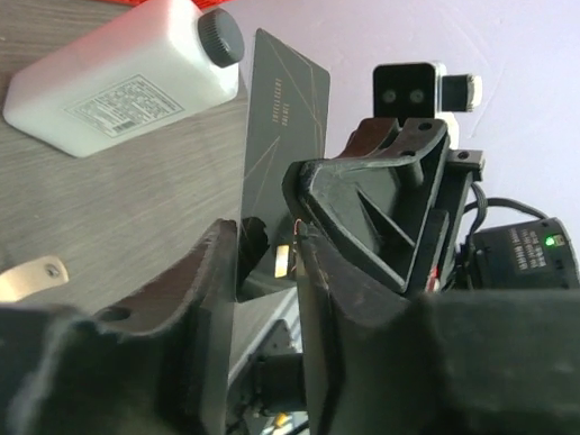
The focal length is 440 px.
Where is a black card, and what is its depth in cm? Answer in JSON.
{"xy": [290, 87], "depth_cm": 16.6}
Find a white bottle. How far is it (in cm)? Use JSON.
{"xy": [160, 64], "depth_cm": 27.0}
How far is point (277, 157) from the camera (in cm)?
16.0
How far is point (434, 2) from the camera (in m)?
0.642
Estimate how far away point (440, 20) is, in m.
0.644
